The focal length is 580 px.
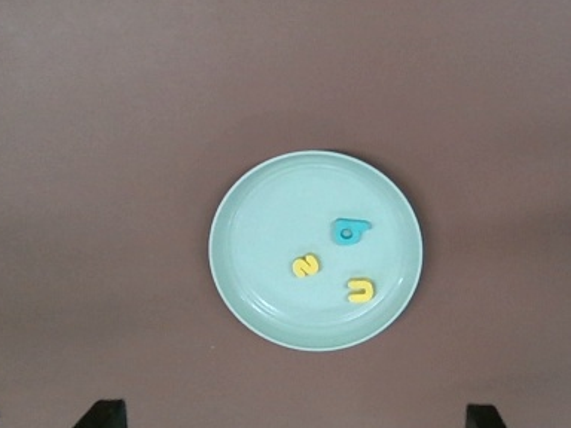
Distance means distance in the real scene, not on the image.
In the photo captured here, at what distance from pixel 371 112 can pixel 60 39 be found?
11.24 inches

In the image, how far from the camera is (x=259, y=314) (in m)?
0.575

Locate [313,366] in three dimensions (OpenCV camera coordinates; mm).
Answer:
(30, 158, 598)

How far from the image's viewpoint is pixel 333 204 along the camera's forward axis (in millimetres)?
541

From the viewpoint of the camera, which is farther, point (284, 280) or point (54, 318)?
point (54, 318)

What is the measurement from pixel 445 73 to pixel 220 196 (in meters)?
0.236

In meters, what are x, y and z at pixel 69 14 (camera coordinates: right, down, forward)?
(-0.190, -0.177, 0.523)

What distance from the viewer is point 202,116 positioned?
535mm

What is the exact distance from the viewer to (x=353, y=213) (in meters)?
0.541

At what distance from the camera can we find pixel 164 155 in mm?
551

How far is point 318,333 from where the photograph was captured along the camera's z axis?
57.1 cm

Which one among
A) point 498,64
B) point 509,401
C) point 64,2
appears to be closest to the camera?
point 498,64

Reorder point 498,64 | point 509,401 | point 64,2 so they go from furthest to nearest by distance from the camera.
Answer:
point 509,401 → point 64,2 → point 498,64

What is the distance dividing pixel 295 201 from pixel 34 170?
251mm

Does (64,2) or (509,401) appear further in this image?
(509,401)

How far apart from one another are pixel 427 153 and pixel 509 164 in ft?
0.250

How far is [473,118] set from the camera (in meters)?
0.505

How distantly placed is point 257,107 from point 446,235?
0.214m

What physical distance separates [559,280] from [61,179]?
0.491 meters

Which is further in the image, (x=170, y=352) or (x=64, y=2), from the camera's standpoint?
(x=170, y=352)

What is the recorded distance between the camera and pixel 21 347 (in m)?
0.632

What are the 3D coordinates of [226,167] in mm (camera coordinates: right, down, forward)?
(-54, -44, 546)

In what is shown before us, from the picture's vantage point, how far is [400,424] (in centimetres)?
60.6
